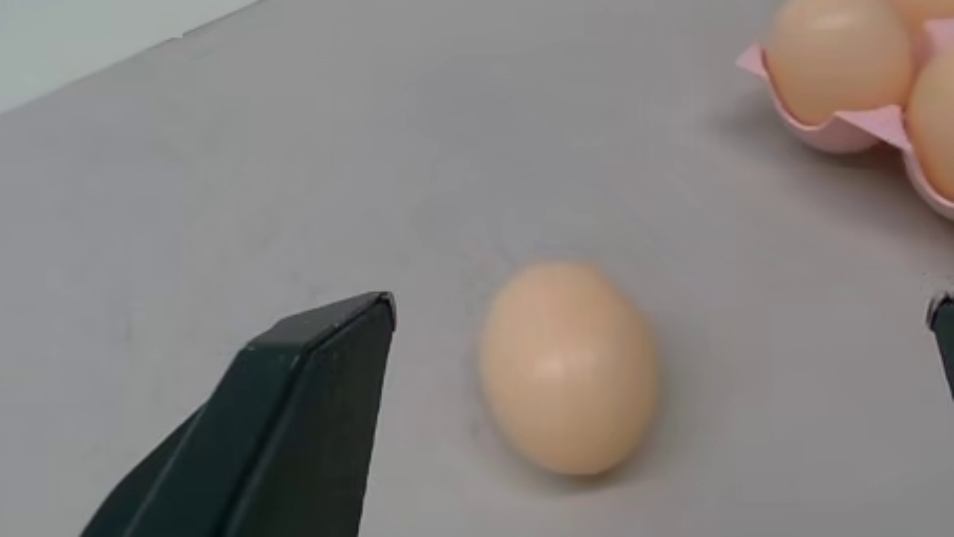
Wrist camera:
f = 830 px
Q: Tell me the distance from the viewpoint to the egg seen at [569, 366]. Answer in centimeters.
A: Around 16.2 centimeters.
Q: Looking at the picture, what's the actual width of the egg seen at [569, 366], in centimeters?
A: I'd estimate 3.7 centimeters.
